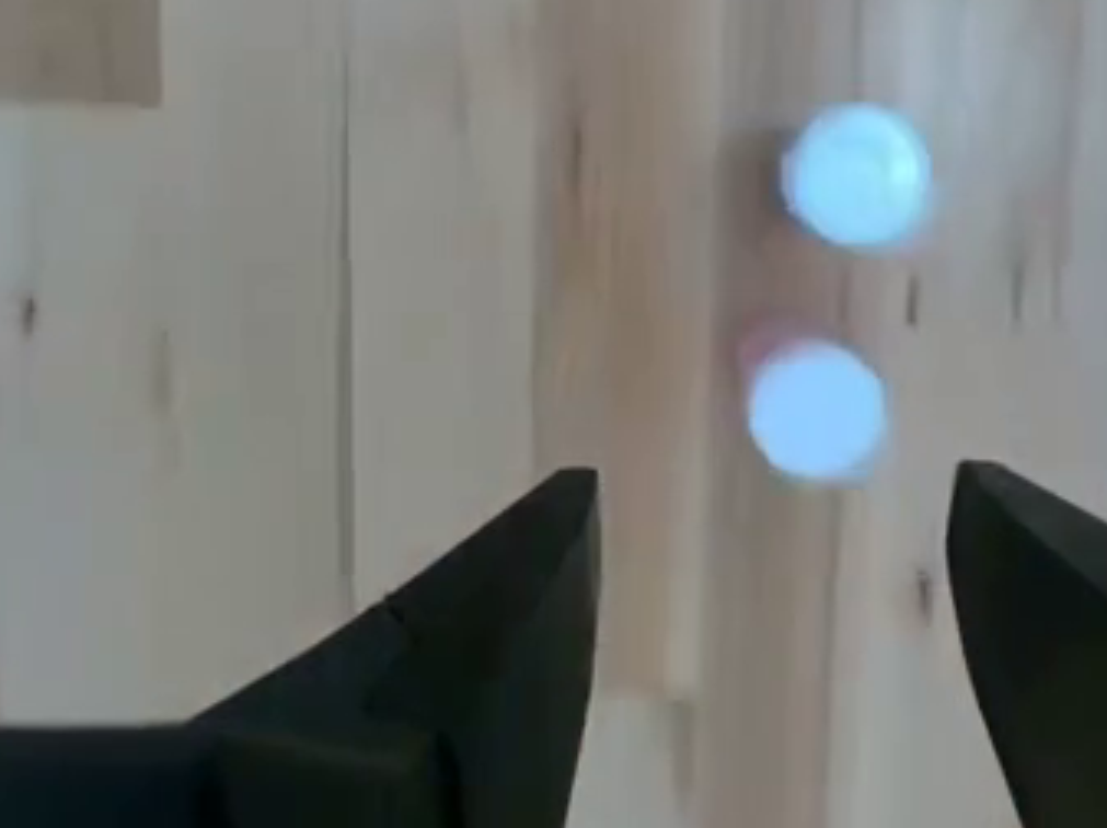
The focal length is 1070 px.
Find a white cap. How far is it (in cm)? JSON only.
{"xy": [855, 165], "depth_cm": 19.4}
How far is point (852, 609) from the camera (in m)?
0.274
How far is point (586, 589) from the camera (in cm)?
9.6
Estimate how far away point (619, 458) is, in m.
0.265
